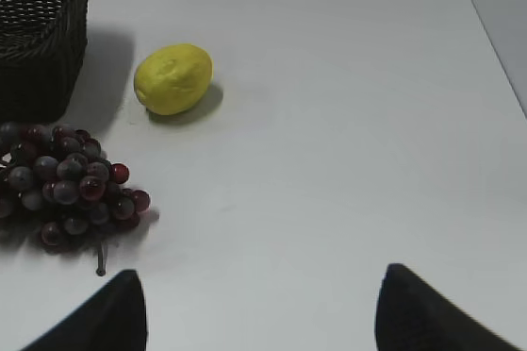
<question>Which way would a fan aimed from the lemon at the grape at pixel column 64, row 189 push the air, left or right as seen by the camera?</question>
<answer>Left.</answer>
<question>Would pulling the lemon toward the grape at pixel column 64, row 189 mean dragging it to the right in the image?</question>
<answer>No.</answer>
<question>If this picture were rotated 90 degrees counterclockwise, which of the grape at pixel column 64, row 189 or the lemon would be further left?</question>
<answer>The lemon.</answer>
